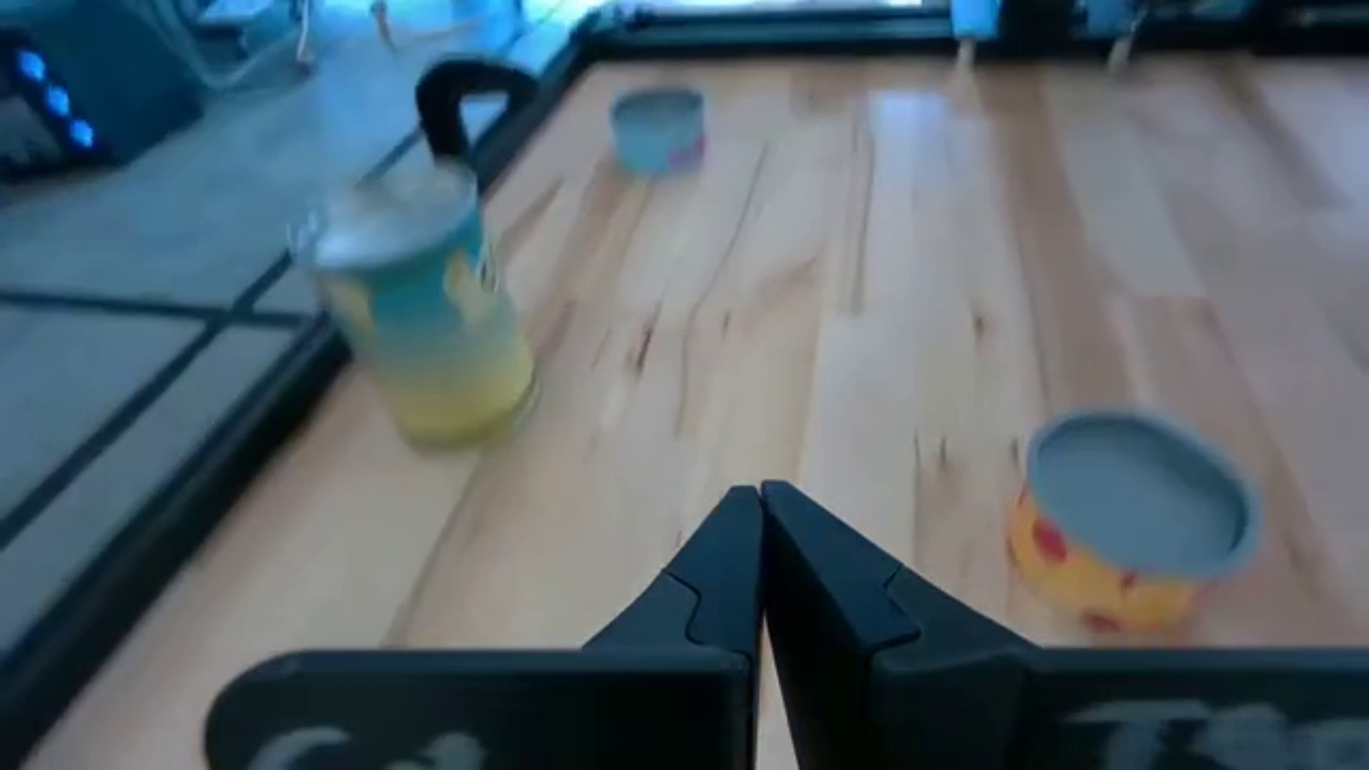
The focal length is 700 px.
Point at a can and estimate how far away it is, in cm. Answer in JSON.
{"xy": [1134, 520], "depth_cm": 21.1}
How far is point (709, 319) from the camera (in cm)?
34.3
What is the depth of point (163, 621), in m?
0.250
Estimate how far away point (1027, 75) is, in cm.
50.4
